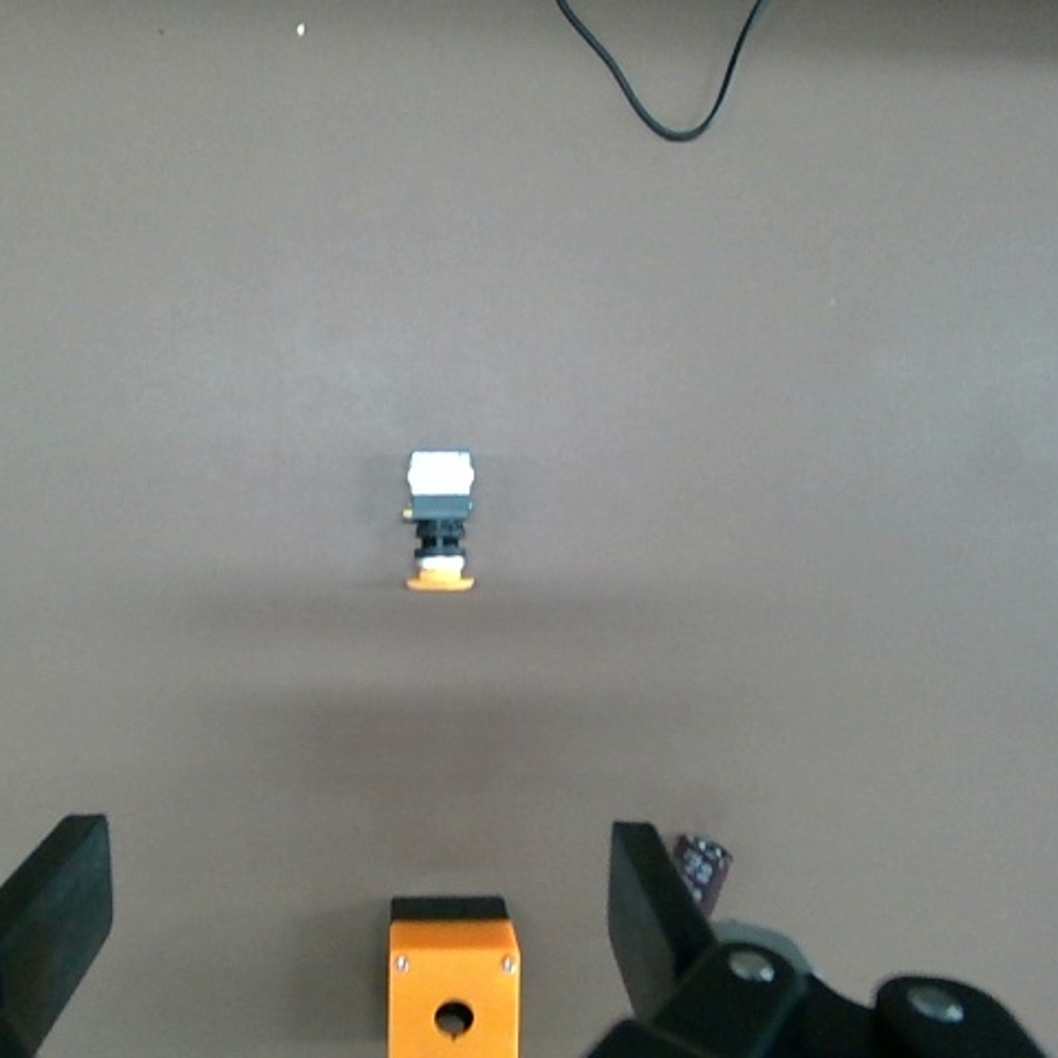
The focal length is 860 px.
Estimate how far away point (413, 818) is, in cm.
52.1
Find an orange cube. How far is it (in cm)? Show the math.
Position in the image: (455, 988)
Endpoints: (386, 977), (521, 977)
Size in pixels = 521 - 386 = 135 px
Physical size ≈ 7.4 cm
Distance = focal length * physical size / size in pixels = 860 * 7.4 / 135 = 47.1 cm
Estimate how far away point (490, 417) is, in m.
0.507
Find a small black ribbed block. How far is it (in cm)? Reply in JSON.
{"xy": [706, 867], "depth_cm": 50.3}
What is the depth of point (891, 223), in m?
0.507
